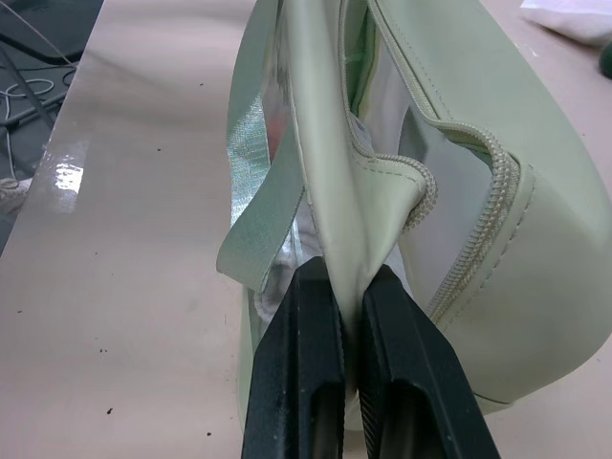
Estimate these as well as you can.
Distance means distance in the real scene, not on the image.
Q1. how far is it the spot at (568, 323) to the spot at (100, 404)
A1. 187 mm

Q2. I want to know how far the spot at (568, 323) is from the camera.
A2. 87 mm

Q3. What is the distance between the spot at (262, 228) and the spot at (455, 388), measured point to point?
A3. 81 mm

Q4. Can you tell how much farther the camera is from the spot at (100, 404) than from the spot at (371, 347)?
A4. 108 mm

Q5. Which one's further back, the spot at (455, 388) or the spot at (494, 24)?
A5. The spot at (494, 24)

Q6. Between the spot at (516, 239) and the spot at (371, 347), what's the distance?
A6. 41 mm

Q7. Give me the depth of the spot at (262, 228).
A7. 127 mm

